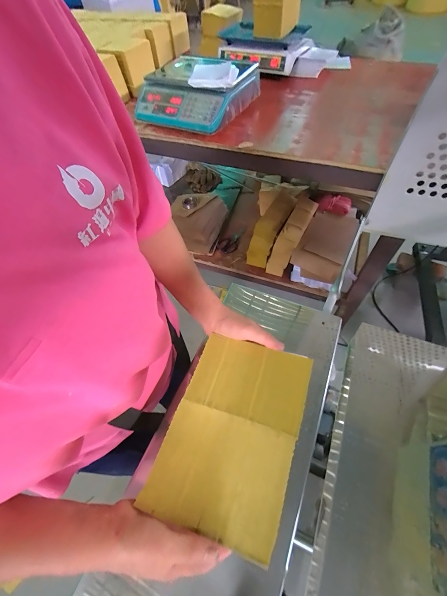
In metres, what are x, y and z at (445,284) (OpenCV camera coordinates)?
(1.219, -0.077, 1.391)

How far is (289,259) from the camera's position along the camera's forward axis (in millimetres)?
983

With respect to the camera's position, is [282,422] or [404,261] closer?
[282,422]

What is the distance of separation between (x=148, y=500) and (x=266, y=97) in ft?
3.740

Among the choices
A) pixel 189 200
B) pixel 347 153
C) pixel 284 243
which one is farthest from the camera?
pixel 189 200

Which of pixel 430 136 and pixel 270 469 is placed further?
pixel 430 136

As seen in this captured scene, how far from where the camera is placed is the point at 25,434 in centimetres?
18.8

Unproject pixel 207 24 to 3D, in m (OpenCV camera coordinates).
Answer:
(-0.061, -1.048, 0.971)

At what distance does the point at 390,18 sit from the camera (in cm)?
174.8

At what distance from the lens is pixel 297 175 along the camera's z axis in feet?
2.331

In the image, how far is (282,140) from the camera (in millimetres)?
735

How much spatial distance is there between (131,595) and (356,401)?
0.845 metres

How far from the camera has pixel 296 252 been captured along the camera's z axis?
3.095ft

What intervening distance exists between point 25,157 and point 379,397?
1.082m

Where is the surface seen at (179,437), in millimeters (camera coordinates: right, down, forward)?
(-58, 182, 332)

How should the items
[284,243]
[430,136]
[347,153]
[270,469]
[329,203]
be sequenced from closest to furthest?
1. [270,469]
2. [430,136]
3. [347,153]
4. [284,243]
5. [329,203]

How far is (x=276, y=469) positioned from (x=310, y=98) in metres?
1.082

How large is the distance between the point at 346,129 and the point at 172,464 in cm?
92.6

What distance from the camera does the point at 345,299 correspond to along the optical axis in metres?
1.033

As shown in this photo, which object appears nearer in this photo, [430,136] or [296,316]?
[430,136]

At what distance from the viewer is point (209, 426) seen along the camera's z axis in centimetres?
33.6

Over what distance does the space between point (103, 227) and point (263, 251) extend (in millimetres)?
894

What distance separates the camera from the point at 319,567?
0.373 metres
